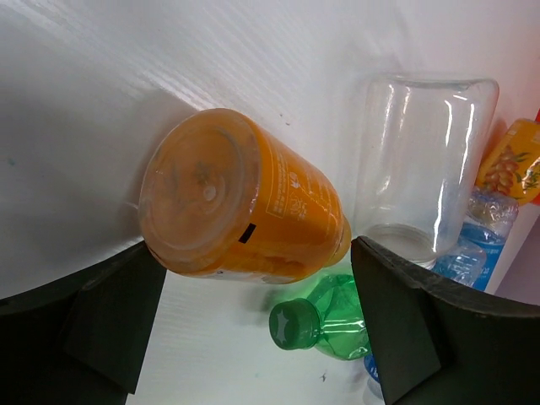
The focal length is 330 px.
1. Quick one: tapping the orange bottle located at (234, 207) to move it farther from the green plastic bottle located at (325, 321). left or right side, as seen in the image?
right
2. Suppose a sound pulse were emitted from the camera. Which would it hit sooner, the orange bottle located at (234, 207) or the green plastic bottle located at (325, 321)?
the orange bottle
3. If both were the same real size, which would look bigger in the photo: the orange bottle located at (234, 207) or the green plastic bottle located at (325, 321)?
the orange bottle
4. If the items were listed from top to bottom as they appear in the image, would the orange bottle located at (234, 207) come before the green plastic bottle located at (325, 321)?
yes
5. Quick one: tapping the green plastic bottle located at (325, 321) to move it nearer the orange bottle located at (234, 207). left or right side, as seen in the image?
right
